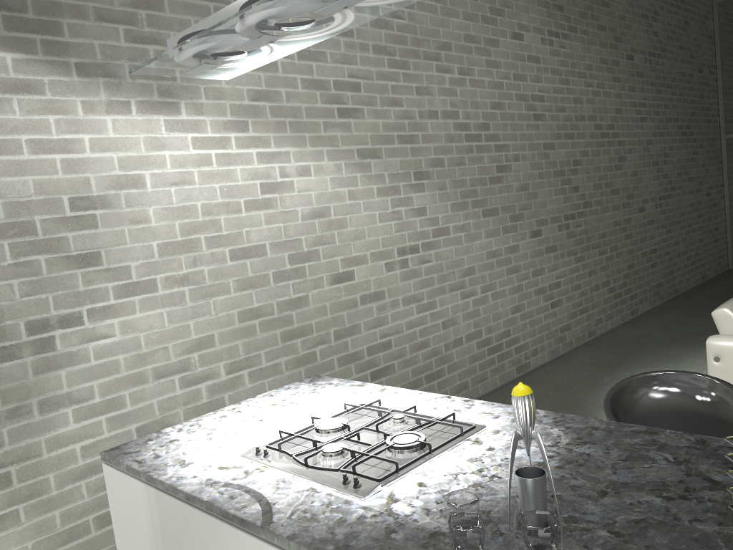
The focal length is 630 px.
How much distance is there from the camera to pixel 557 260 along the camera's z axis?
606cm

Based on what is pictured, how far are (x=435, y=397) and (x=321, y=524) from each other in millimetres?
848

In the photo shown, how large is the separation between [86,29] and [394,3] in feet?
7.35

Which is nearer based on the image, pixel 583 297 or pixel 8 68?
pixel 8 68

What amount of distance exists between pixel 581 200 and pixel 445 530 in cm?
567

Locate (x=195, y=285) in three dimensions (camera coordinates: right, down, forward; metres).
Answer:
(-0.90, 0.05, 3.35)

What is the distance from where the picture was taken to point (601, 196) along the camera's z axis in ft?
22.1

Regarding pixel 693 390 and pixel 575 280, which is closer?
pixel 693 390

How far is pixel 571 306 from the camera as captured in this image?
6.25m

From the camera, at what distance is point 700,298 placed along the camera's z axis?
7878 mm

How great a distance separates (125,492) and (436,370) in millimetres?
3116

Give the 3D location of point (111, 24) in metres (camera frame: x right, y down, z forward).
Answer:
(-1.22, -1.20, 3.05)

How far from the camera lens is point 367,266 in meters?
4.25

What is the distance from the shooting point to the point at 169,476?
1.73 meters

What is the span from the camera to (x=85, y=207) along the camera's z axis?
2.95 meters

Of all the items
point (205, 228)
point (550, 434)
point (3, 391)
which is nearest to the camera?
point (550, 434)

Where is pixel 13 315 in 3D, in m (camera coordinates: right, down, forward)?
(-1.52, 0.17, 2.73)

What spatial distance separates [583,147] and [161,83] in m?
4.59

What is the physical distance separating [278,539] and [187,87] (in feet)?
8.61

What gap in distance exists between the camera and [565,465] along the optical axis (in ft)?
4.91

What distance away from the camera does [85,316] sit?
9.67ft

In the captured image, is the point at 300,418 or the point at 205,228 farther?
the point at 205,228

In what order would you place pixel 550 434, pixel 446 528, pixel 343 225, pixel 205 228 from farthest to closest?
pixel 343 225, pixel 205 228, pixel 550 434, pixel 446 528
